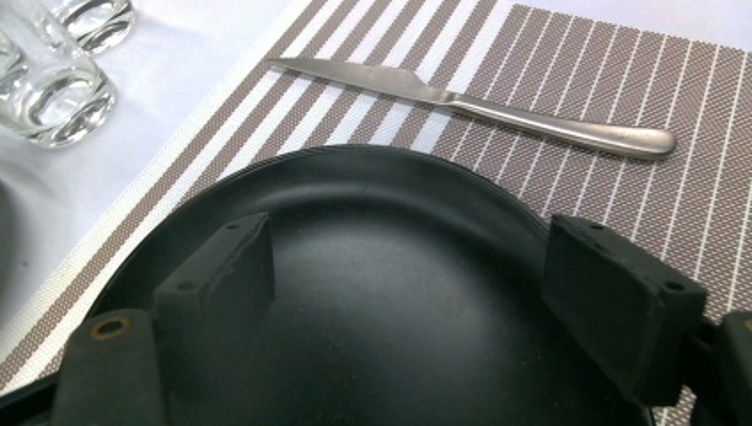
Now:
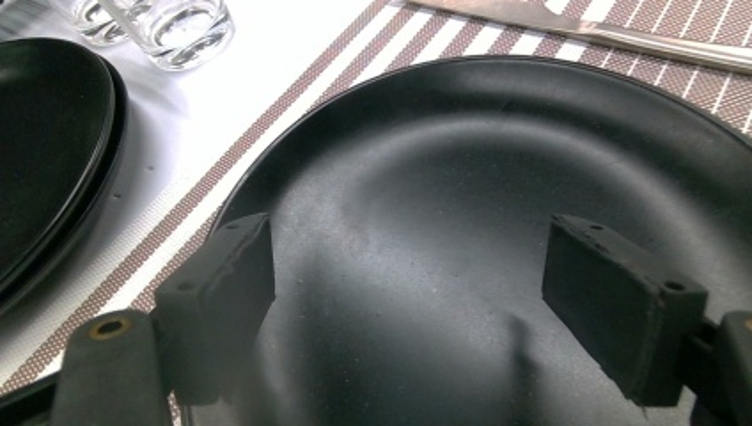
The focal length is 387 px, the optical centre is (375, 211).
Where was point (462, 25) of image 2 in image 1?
[338, 93]
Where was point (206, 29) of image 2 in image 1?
[88, 97]
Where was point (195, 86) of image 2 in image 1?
[76, 165]
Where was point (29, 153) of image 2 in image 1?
out of view
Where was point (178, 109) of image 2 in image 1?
[55, 194]
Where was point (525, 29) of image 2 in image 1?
[397, 98]
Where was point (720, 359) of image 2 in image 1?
on the gripper
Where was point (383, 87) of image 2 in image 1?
[246, 182]
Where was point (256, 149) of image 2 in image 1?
[134, 240]
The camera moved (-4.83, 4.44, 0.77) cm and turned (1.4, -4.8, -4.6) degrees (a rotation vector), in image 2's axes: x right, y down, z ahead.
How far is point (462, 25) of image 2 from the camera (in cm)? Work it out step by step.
Same point in image 1: (338, 93)
Lens distortion: small
Without the rotation = (338, 93) rotated by (-1.4, 4.8, 4.6) degrees = (380, 102)
Parallax in x = 380 - 462 = -82 px
Pixels from centre = 380 - 375 = 5 px
Depth = (focal length * move right - pixels from centre * move ahead) / parallax = (387 * (-4.83) - 5 * 0.77) / (-82) = (-1869.21 - 3.85) / (-82) = -1873.06 / (-82) = 22.8 cm
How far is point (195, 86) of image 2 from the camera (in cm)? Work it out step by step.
Same point in image 1: (76, 165)
Lens distortion: small
Without the rotation = (76, 165) rotated by (-1.4, 4.8, 4.6) degrees = (129, 156)
Parallax in y = 156 - 86 = 70 px
Pixels from centre = 156 - 211 = -55 px
Depth = (focal length * move down - pixels from centre * move ahead) / parallax = (387 * 4.44 - (-55) * 0.77) / 70 = (1718.28 - (-42.35)) / 70 = 1760.63 / 70 = 25.2 cm
